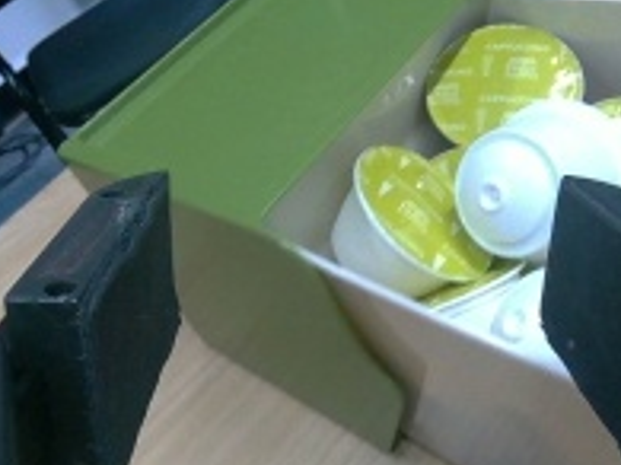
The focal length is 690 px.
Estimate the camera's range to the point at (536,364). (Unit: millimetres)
147 millimetres
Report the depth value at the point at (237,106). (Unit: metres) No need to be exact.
0.25 metres
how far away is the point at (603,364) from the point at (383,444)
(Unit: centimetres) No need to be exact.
19 centimetres
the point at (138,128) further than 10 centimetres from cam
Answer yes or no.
Yes
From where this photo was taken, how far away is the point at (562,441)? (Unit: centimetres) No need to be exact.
17 centimetres
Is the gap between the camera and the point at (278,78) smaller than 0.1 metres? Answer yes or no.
No
